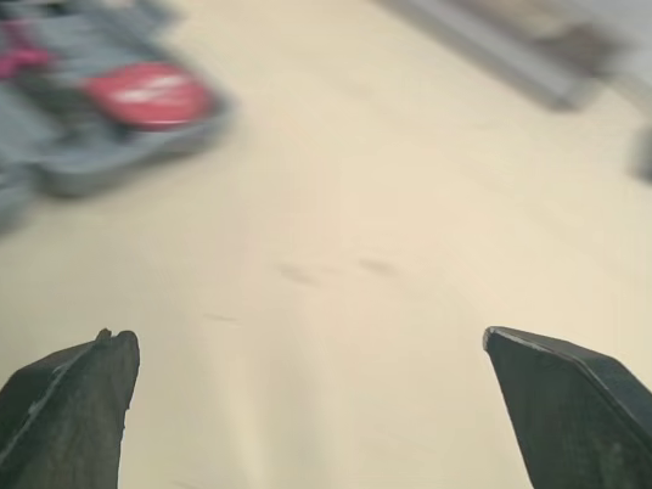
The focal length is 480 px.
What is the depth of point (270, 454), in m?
0.19
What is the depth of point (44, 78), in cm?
26.4
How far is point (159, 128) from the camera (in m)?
0.26
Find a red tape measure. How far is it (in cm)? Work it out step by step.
Position in the image: (147, 96)
Edge pixels: (95, 102), (207, 90)
Size in pixels = √((207 - 95)² + (102 - 90)²) = 113 px
True size ≈ 6.4 cm
Depth = focal length · true size / size in pixels = 480 · 6.4 / 113 = 27.2 cm
